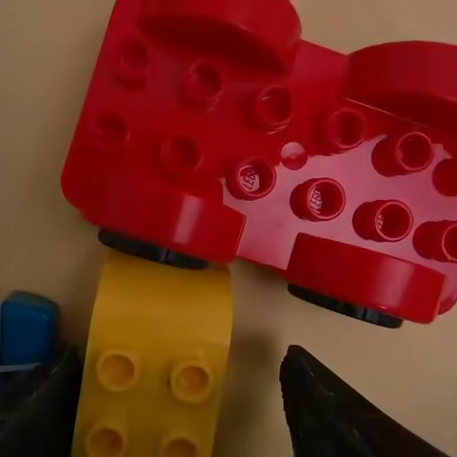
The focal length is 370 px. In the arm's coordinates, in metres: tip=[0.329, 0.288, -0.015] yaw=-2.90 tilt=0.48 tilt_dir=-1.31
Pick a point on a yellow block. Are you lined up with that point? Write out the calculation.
Yellow block: at (149, 367)
Going straight down, the gripper lands at: (178, 367)
Error right in the image: about -0.006 m
Error up in the image: about 0.005 m
Image right, in the arm's axes = (cos(yaw), sin(yaw)) = (cos(-2.90), sin(-2.90)) = (-0.971, -0.239)
Image up, in the arm's axes = (-sin(yaw), cos(yaw)) = (0.239, -0.971)
Move = error right * image right + error up * image up = -0.006 * (-0.971, -0.239) + 0.005 * (0.239, -0.971) = (0.007, -0.003) m
New position = tip + move = (0.329, 0.288) + (0.007, -0.003) = (0.336, 0.285) m
Length of the move = sqrt(0.007^2 + (-0.003)^2) = 0.008 m
Lined up (within 0.02 m)? 0.008 < 0.02, so yes
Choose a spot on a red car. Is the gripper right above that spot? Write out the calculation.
Red car: at (292, 156)
Going straight down, the gripper lands at: (178, 367)
Error right in the image: about 0.026 m
Error up in the image: about 0.050 m
Image right, in the arm's axes = (cos(yaw), sin(yaw)) = (cos(-2.90), sin(-2.90)) = (-0.971, -0.239)
Image up, in the arm's axes = (-sin(yaw), cos(yaw)) = (0.239, -0.971)
Move = error right * image right + error up * image up = 0.026 * (-0.971, -0.239) + 0.050 * (0.239, -0.971) = (-0.013, -0.055) m
New position = tip + move = (0.329, 0.288) + (-0.013, -0.055) = (0.316, 0.233) m
Length of the move = sqrt((-0.013)^2 + (-0.055)^2) = 0.057 m
Lined up (within 0.02 m)? 0.057 >= 0.02, so no
